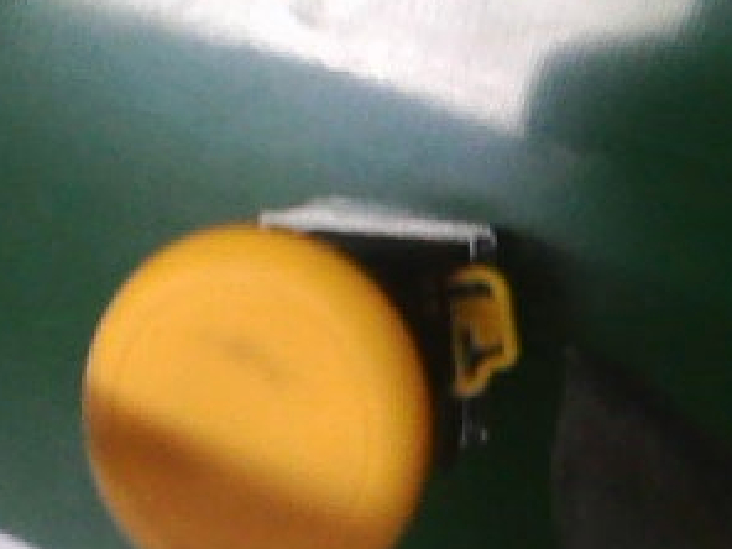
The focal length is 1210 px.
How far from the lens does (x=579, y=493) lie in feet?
0.374

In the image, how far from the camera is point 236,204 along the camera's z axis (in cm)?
20.1

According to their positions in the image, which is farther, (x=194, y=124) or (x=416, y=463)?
(x=194, y=124)

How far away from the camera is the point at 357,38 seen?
7.62 inches

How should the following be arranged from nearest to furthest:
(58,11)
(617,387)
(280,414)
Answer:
(617,387) → (280,414) → (58,11)

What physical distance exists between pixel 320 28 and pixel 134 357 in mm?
77

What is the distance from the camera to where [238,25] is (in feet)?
0.649

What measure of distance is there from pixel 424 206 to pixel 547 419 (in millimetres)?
37

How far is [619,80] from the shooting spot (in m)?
0.186

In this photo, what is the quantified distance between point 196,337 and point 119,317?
11 mm

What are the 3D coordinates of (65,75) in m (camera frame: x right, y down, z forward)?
(-0.052, -0.034, 0.206)

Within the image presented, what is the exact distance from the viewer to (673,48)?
0.602 feet

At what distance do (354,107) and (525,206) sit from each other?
3.1cm

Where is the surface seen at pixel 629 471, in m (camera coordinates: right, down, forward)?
(0.020, 0.015, 0.100)

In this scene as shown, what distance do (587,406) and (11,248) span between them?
132 millimetres

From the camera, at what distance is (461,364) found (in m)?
0.175

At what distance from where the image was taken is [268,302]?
0.437ft

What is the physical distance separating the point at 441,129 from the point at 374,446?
0.241 feet

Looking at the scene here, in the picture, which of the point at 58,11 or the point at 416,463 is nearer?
the point at 416,463

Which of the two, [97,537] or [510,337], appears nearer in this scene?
[510,337]

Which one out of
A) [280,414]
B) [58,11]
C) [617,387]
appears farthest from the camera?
[58,11]

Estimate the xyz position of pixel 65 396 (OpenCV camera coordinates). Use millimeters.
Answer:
(-52, 21, 213)

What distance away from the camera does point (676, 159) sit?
185 mm
